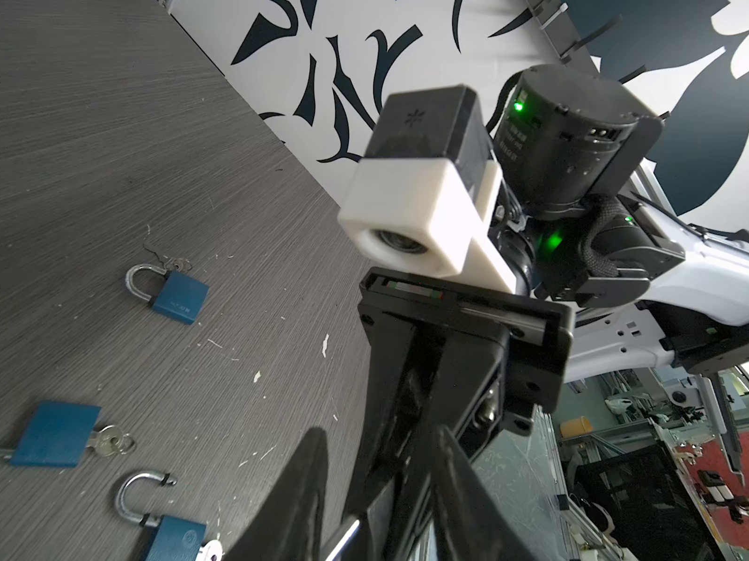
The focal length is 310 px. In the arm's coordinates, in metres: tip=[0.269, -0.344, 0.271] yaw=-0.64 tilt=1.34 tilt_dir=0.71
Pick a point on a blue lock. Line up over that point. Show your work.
Blue lock: pixel (178, 302)
Spot straight below the gripper: (130, 544)
Gap right in the picture ≈ -0.046 m, ignoring height (the point only appears right of the landing spot because of the viewpoint)
Gap up in the picture ≈ 0.170 m
Picture right, in the arm's axes = (cos(yaw), sin(yaw)) = (cos(-0.64), sin(-0.64)) = (0.802, -0.597)
Picture up, in the arm's axes = (-sin(yaw), cos(yaw)) = (0.597, 0.802)
Move = gap right × picture right + gap up × picture up = -0.046 × (0.802, -0.597) + 0.170 × (0.597, 0.802) = (0.065, 0.164) m
Target = tip + move = (0.269, -0.344) + (0.065, 0.164) = (0.334, -0.180) m
Length of the move = √(0.065² + 0.164²) = 0.176 m
Already lined up (within 0.02 m)? 0.176 ≥ 0.02, so no
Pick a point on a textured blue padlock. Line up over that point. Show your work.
Textured blue padlock: pixel (56, 435)
Spot straight below the gripper: (130, 544)
Gap right in the picture ≈ -0.074 m
Gap up in the picture ≈ 0.049 m
Picture right, in the arm's axes = (cos(yaw), sin(yaw)) = (cos(-0.64), sin(-0.64)) = (0.802, -0.597)
Picture up, in the arm's axes = (-sin(yaw), cos(yaw)) = (0.597, 0.802)
Move = gap right × picture right + gap up × picture up = -0.074 × (0.802, -0.597) + 0.049 × (0.597, 0.802) = (-0.030, 0.083) m
Target = tip + move = (0.269, -0.344) + (-0.030, 0.083) = (0.239, -0.261) m
Length of the move = √((-0.030)² + 0.083²) = 0.088 m
Already lined up (within 0.02 m)? 0.088 ≥ 0.02, so no
